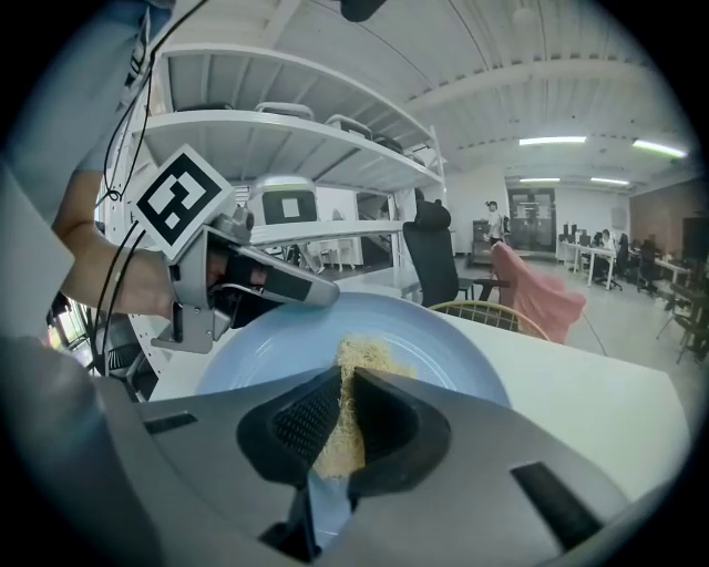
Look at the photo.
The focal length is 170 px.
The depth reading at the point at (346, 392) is 11 centimeters.
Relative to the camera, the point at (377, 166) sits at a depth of 93 centimeters.
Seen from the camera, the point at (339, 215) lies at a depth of 364 centimeters.
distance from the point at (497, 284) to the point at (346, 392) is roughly 122 centimeters
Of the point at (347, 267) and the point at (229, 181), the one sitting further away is the point at (347, 267).
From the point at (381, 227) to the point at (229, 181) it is 94 centimeters.
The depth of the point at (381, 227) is 80 centimeters.
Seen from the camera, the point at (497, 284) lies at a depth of 87 centimeters.
